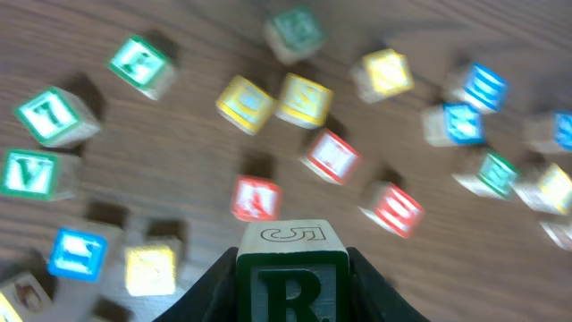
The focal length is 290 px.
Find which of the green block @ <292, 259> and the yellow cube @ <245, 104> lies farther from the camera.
the yellow cube

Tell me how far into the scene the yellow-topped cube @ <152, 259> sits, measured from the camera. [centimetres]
around 20.2 centimetres

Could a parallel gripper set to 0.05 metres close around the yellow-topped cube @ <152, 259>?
yep

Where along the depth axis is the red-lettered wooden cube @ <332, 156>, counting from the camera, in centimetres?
around 22.8 centimetres

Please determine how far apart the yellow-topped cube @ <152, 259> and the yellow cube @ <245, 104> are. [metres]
around 0.129 metres

